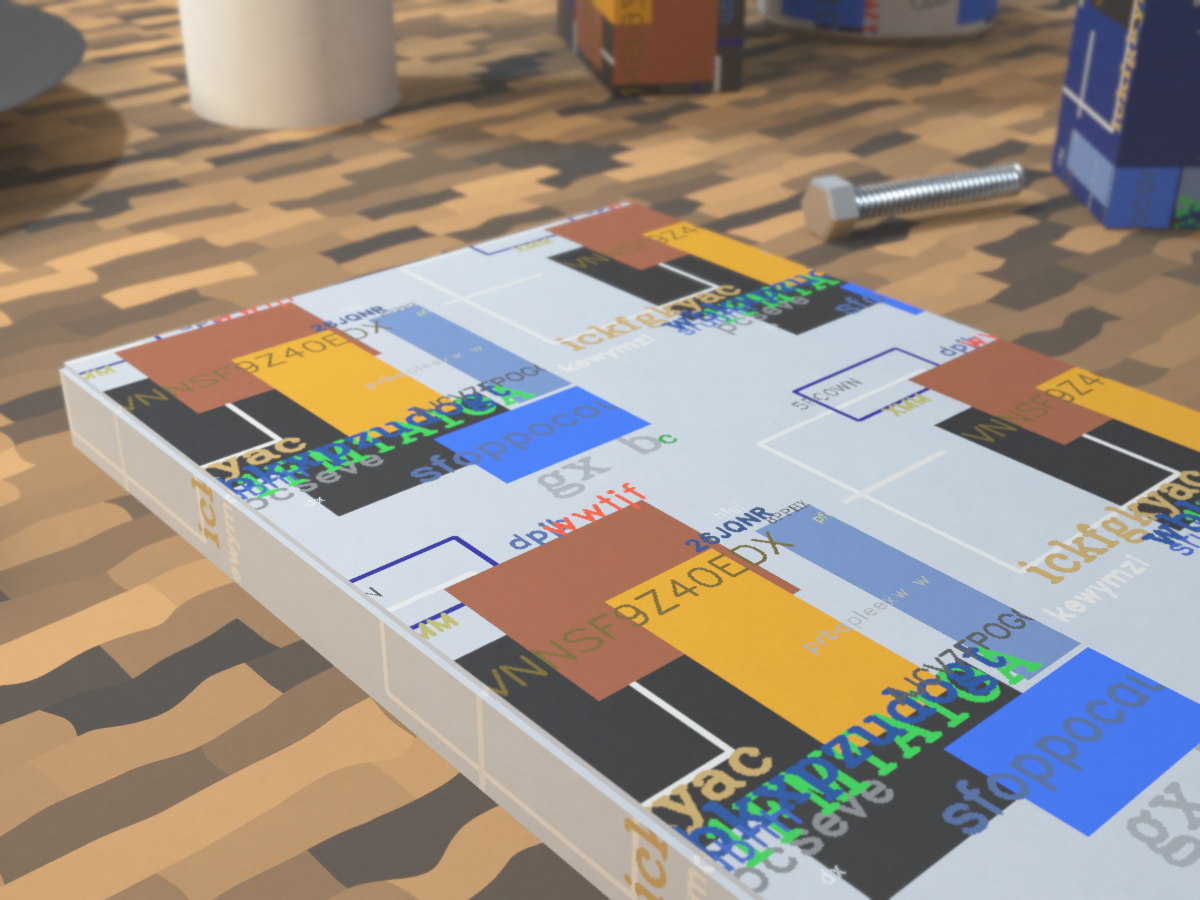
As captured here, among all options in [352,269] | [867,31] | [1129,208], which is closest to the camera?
[352,269]

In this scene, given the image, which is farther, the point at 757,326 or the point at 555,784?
the point at 757,326

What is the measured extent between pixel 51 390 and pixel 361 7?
182 millimetres

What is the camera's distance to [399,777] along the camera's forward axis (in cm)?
17.0

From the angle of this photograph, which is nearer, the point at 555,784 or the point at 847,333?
the point at 555,784

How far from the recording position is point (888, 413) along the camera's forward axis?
22.1cm

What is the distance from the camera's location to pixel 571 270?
271mm

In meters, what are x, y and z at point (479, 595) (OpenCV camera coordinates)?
(-0.015, 0.018, 0.177)

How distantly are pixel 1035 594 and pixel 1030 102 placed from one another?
29.4 cm

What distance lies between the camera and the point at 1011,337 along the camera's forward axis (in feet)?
0.927

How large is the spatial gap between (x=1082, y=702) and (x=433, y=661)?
7.3 cm

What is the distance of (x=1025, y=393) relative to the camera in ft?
0.746

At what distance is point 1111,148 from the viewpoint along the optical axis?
332 mm

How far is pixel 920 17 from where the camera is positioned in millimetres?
487

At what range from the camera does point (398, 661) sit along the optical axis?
0.174m

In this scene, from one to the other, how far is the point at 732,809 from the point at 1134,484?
90 millimetres

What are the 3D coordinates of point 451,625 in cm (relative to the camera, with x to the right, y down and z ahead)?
(-1.8, 2.1, 17.1)
